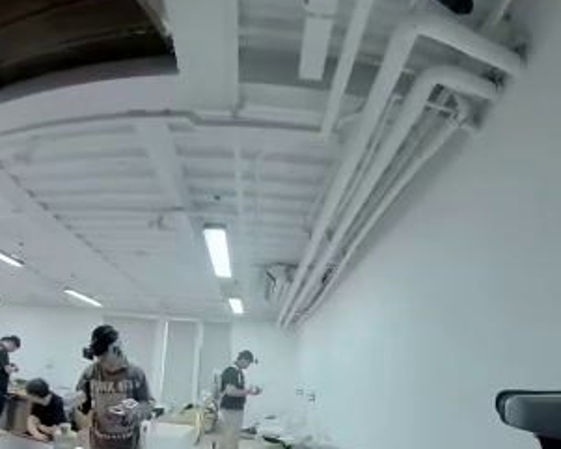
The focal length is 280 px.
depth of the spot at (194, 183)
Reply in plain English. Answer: Around 2.33 m.
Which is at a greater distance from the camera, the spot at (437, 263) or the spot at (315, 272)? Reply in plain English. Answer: It would be the spot at (315, 272).
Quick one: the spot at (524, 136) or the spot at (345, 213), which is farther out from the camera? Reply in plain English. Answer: The spot at (345, 213), I'd say.
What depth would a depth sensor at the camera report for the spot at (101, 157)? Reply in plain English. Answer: The depth is 2.03 m.
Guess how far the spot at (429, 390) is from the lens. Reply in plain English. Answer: About 1.19 m from the camera.
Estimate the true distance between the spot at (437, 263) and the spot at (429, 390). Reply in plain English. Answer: Somewhere around 0.69 m.
